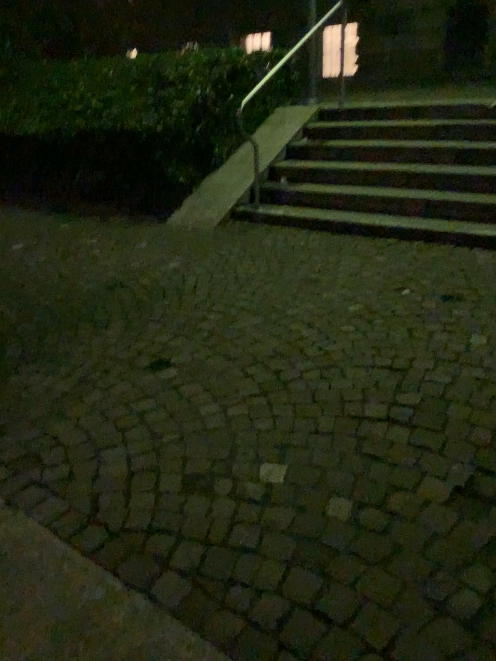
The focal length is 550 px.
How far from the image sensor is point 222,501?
1.72m

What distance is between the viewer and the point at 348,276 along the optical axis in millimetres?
3539

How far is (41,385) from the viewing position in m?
2.50

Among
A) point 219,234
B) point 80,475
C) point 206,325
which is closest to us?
point 80,475

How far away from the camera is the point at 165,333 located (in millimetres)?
2914

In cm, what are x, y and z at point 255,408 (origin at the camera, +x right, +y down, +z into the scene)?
(4, 34, 222)

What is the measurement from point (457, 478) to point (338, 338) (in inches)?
43.1

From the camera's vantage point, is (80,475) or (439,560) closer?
(439,560)

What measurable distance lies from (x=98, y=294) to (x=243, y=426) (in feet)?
6.14

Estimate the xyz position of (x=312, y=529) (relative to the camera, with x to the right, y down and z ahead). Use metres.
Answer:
(0.19, 0.60, 1.60)

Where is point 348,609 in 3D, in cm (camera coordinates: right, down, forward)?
(25, 70, 134)

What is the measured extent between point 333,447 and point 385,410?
0.32 metres

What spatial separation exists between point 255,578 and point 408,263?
2662 mm

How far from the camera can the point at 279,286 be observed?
341 cm

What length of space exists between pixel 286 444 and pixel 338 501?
330mm

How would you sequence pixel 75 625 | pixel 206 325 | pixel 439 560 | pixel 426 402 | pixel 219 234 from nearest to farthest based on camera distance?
pixel 75 625
pixel 439 560
pixel 426 402
pixel 206 325
pixel 219 234

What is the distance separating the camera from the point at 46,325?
314cm

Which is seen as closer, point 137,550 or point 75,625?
point 75,625

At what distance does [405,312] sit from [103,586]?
213 centimetres

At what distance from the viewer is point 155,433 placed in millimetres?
2088

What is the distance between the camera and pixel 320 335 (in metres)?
2.80

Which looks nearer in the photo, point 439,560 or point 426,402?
point 439,560

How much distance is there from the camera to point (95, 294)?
3596mm
